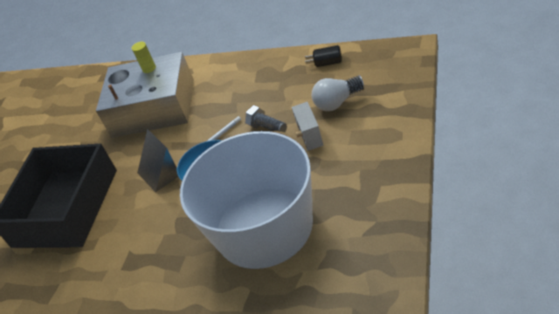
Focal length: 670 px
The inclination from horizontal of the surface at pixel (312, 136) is 90°.
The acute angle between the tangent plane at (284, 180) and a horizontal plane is 79°.
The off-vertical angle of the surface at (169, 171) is 0°.
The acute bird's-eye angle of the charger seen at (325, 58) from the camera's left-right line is 1°.
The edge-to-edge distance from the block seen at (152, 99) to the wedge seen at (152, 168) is 7.0 cm.
